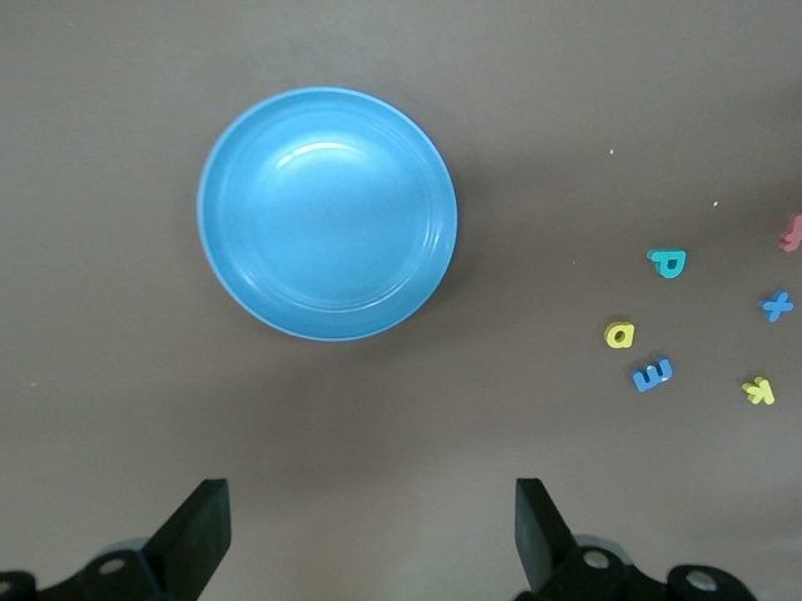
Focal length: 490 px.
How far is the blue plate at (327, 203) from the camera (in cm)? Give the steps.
Actual size ≈ 19.6 cm
Opposite edges: (198, 214), (456, 214)
Apparent size = 456 - 198 = 258 px
Distance = focal length * actual size / apparent size = 490 * 19.6 / 258 = 37.2 cm
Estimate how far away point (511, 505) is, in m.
0.52
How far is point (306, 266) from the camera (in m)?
0.40
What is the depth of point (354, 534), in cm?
52.1
